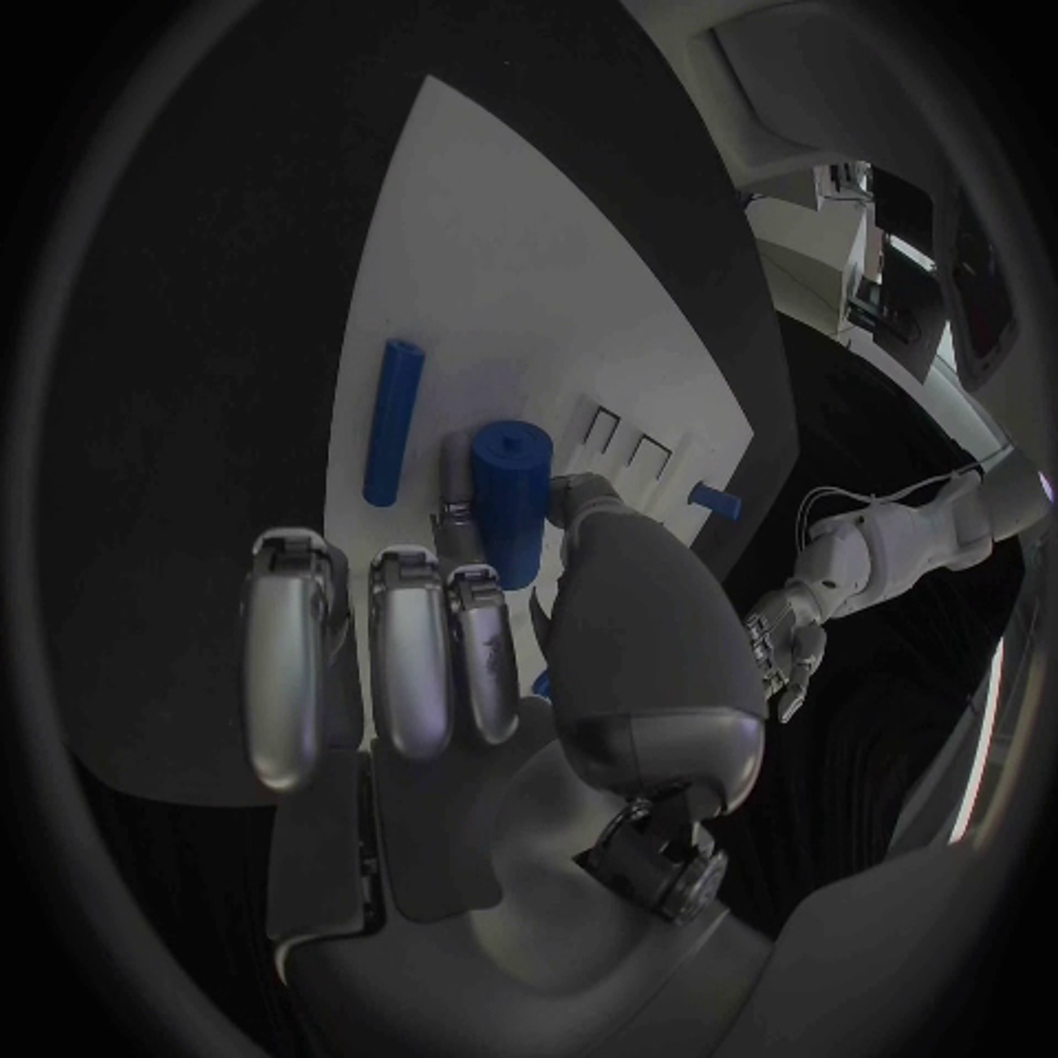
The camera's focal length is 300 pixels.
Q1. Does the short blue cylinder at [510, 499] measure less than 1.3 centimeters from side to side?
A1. no

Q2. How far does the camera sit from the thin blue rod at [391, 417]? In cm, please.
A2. Around 9.6 centimeters.

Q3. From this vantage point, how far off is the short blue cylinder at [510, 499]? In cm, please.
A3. It's 11.4 centimeters away.

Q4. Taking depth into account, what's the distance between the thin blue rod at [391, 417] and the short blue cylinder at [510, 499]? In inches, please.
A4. Roughly 2.0 inches.

